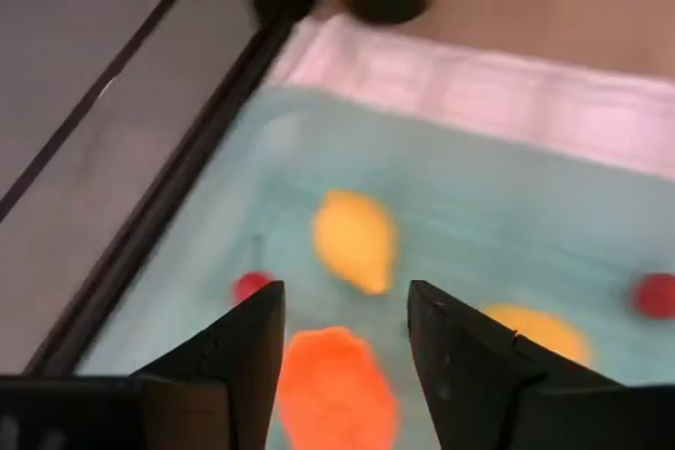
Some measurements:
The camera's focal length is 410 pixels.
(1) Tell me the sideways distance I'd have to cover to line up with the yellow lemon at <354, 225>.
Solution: Right by 1.1 cm
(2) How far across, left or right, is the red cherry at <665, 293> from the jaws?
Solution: Right by 15.9 cm
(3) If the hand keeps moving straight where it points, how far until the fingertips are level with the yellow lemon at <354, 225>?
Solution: 10.0 cm
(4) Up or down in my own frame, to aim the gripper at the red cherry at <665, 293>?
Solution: Down
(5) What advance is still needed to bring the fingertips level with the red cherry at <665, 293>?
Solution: 7.4 cm
